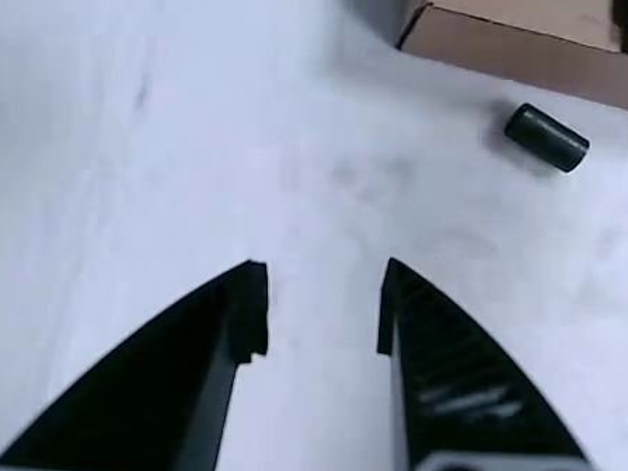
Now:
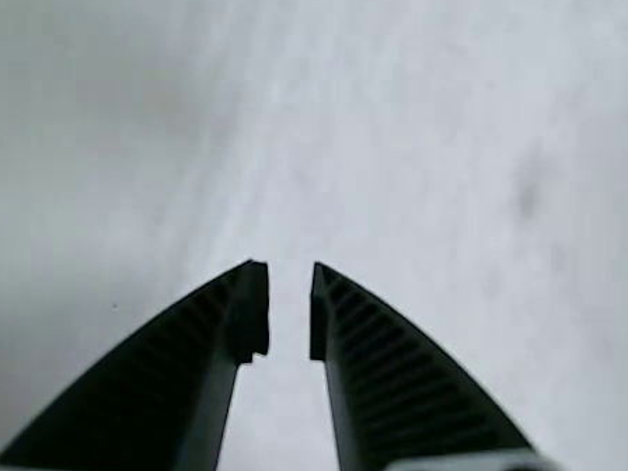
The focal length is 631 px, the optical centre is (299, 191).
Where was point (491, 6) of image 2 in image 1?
[231, 199]
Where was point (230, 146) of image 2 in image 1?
[74, 301]
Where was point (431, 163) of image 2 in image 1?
hidden
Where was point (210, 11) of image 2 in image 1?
[58, 218]
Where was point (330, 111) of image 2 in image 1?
[138, 271]
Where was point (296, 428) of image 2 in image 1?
out of view
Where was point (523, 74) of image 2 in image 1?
[255, 237]
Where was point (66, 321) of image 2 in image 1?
out of view
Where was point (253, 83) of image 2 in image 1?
[87, 259]
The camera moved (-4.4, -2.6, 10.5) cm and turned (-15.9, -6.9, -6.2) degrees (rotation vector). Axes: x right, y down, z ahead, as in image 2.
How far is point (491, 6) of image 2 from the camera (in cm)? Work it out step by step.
Same point in image 1: (231, 199)
Lens distortion: small
With the camera's turn undone = (231, 199) rotated by (15.9, 6.9, 6.2) degrees = (316, 17)
Disparity in x = 316 − 491 = -175 px
Pixels from centre = 316 − 299 = 17 px
Depth = (focal length × move right − pixels from centre × move ahead) ÷ disparity = (631 × (-4.4) − 17 × 10.5) ÷ (-175) = (-2776.4 − 178.5) ÷ (-175) = -2954.9 ÷ (-175) = 16.9 cm
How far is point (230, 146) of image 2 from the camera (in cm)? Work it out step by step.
Same point in image 1: (74, 301)
Lens distortion: small
With the camera's turn undone = (74, 301) rotated by (15.9, 6.9, 6.2) degrees = (157, 104)
Disparity in x = 157 − 230 = -73 px
Pixels from centre = 157 − 299 = -142 px
Depth = (focal length × move right − pixels from centre × move ahead) ÷ disparity = (631 × (-4.4) − (-142) × 10.5) ÷ (-73) = (-2776.4 − (-1491)) ÷ (-73) = -1285.4 ÷ (-73) = 17.6 cm
